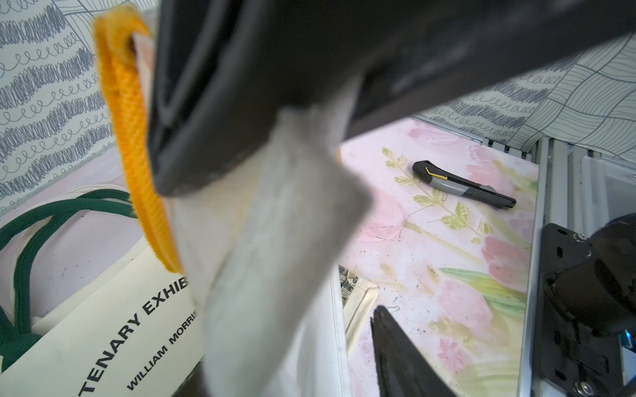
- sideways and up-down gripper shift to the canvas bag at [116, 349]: Left by 21 centimeters, then down by 16 centimeters.
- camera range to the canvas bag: 24 centimeters.
